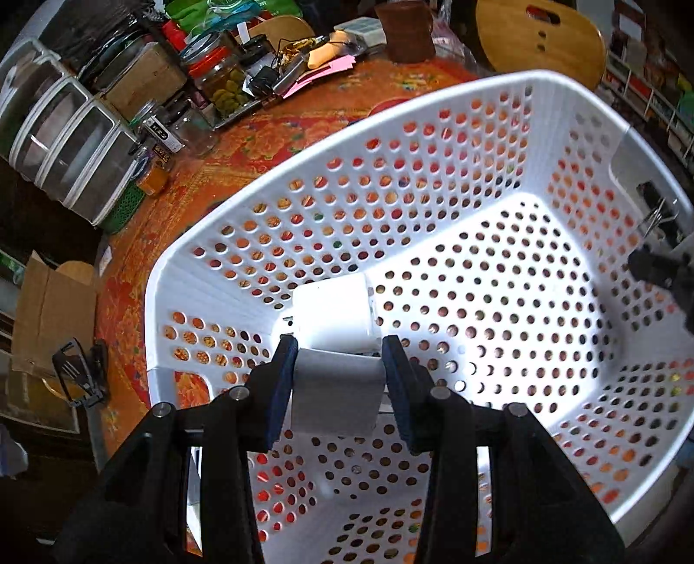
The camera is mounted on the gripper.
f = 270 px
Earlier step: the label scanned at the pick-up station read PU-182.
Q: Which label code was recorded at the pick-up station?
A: PU-182
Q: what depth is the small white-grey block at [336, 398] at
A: I'd estimate 11.1 centimetres.
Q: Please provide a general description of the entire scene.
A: A black two-fingered gripper holds a pale, block-shaped object over a white plastic container. The container rests on a surface with a reddish covering, with jars and assorted household items behind it. Wooden chair backs and further clutter are visible in the background.
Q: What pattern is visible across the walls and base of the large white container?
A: Rows of small round holes
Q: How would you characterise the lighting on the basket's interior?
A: Bright, with some glare
